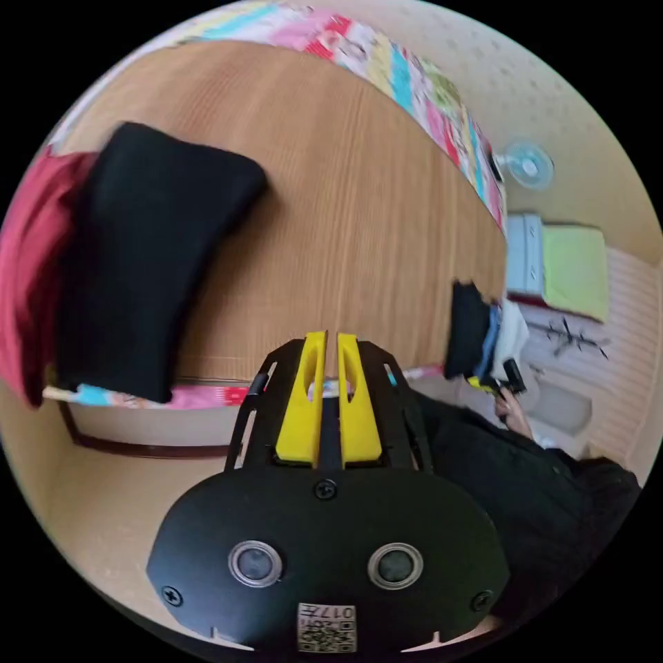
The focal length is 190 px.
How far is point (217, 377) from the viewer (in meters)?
0.307

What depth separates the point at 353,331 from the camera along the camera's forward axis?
0.433m

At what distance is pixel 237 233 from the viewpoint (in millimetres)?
264

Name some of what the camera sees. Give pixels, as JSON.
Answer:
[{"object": "folded black garment", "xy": [141, 255]}, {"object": "red cloth", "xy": [27, 276]}, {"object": "bamboo mat", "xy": [359, 228]}]

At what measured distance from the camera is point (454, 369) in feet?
2.166

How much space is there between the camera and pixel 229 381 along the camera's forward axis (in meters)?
0.320

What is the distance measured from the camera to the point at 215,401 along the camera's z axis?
12.24 inches

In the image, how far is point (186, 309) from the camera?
9.77 inches

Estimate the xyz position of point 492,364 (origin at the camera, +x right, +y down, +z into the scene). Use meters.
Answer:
(0.686, 0.118, 0.686)

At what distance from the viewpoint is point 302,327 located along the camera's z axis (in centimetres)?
36.8
